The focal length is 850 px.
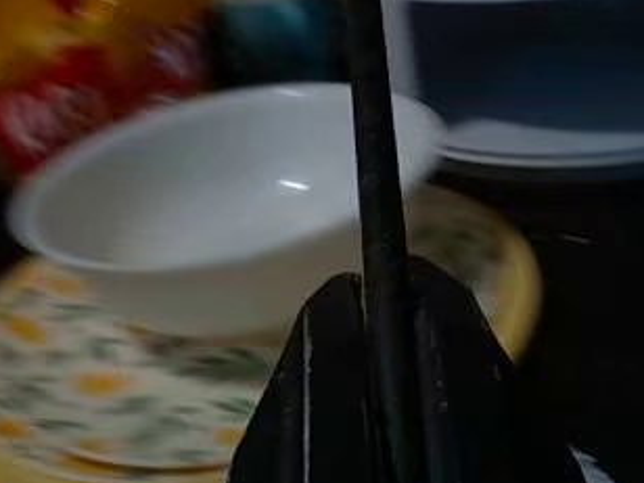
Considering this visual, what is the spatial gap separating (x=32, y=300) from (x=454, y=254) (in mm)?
163

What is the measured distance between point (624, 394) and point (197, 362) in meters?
0.14

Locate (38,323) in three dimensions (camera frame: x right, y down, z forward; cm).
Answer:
(-10.6, 3.0, 31.7)

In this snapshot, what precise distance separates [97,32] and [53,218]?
152 mm

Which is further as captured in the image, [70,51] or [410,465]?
[70,51]

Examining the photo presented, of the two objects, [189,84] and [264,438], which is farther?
[189,84]

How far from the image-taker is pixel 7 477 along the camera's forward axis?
0.24 meters

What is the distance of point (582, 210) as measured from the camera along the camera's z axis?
1.300 feet

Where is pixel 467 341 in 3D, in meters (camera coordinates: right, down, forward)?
(0.014, 0.010, 0.083)

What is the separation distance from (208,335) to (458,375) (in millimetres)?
207

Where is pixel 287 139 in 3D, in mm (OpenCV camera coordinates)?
(-15, -46, 369)

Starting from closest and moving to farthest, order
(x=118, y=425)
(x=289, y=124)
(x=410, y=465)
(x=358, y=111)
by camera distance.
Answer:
1. (x=410, y=465)
2. (x=358, y=111)
3. (x=118, y=425)
4. (x=289, y=124)

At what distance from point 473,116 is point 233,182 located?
14.5 cm

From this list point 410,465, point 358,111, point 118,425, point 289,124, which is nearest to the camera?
point 410,465

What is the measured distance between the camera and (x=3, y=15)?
442 millimetres

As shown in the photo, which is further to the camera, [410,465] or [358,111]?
[358,111]

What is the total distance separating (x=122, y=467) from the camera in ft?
0.79

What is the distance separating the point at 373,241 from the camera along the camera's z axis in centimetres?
9.8

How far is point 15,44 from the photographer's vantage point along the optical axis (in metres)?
0.44

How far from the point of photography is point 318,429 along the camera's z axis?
0.07 m

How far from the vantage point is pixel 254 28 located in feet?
1.82

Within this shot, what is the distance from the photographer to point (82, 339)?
307 mm
